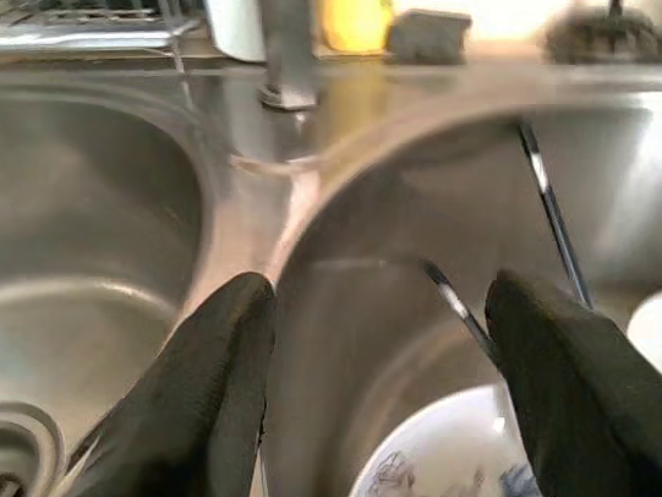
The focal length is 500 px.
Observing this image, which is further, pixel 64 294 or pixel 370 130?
pixel 64 294

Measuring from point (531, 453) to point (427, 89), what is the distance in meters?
0.26

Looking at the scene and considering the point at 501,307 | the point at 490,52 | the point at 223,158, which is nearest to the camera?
the point at 501,307

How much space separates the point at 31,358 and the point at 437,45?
1.221 feet

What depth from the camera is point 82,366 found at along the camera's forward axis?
1.208ft

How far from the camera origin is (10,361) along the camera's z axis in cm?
37.5

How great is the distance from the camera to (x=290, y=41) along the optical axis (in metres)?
0.28

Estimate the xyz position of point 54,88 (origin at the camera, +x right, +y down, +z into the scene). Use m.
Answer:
(-0.183, -0.106, 0.333)

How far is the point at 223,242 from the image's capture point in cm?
19.6

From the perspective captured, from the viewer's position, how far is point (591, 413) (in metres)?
0.06

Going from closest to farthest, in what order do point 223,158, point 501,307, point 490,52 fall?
point 501,307 < point 223,158 < point 490,52

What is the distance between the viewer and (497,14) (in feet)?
1.11

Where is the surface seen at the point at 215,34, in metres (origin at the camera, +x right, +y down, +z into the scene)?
(-0.071, -0.132, 0.311)

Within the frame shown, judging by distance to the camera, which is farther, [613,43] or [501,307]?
[613,43]

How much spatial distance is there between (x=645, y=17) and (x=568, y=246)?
6.88 inches

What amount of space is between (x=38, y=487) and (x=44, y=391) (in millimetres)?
73

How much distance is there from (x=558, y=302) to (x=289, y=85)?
23.4 centimetres

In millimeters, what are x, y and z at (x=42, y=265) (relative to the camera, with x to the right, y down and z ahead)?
(-219, 13, 380)

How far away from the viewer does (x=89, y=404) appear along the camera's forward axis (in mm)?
347

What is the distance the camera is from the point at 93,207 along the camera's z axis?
0.33 m

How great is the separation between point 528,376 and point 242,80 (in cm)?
28.6

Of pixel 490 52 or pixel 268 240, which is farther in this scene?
pixel 490 52

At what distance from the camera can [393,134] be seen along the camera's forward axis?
0.26m
